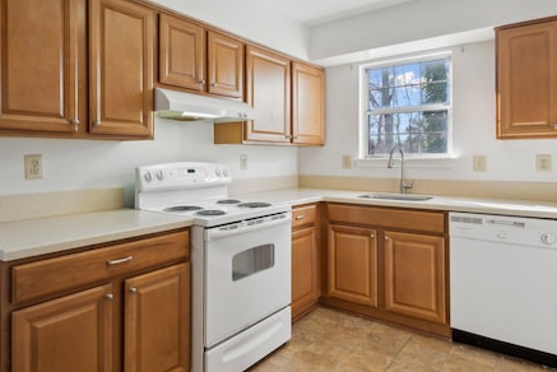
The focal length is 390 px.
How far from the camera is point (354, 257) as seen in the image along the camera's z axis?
2981mm

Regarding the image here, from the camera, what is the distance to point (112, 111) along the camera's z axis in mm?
1985

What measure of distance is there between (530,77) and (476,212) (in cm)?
96

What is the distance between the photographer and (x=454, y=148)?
3.14m

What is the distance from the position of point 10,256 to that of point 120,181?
3.49 feet

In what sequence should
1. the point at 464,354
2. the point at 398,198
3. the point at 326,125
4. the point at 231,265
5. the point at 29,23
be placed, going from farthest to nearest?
1. the point at 326,125
2. the point at 398,198
3. the point at 464,354
4. the point at 231,265
5. the point at 29,23

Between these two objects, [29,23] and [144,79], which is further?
[144,79]

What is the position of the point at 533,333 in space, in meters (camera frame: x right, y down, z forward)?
(1.47, 0.84, 2.35)

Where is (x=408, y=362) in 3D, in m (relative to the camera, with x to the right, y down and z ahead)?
(0.77, 1.04, 2.41)

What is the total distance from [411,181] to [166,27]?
2.29 m

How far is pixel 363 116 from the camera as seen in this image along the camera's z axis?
11.9ft

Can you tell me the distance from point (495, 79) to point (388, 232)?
1350 mm

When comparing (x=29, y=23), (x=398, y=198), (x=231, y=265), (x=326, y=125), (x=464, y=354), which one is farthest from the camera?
(x=326, y=125)

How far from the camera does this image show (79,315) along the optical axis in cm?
156

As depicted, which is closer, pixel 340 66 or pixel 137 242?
pixel 137 242

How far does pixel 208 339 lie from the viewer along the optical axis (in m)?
2.01

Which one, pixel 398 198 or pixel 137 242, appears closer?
pixel 137 242

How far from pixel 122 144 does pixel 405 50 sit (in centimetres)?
235

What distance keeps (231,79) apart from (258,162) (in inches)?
37.1

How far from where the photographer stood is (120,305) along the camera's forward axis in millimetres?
1703

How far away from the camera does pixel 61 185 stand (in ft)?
6.81

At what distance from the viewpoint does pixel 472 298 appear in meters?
2.53

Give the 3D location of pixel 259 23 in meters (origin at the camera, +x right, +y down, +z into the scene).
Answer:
(-0.15, -1.28, 2.94)
